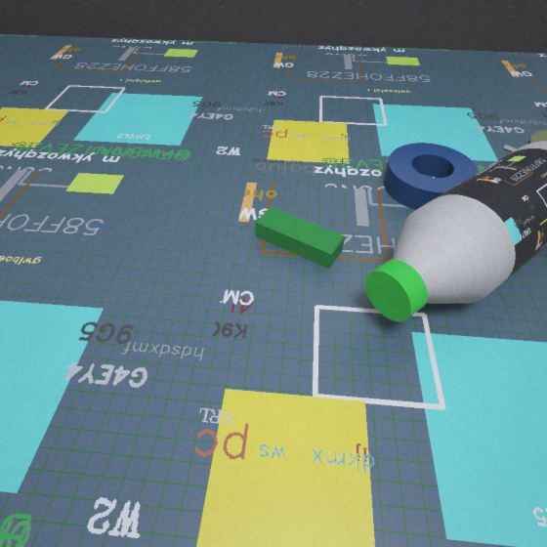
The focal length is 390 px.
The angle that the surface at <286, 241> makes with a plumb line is 1 degree.
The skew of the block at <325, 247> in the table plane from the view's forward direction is 58 degrees.
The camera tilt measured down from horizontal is 49 degrees.
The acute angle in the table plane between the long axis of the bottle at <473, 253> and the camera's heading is 53 degrees.
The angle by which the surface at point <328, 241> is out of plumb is 90 degrees.
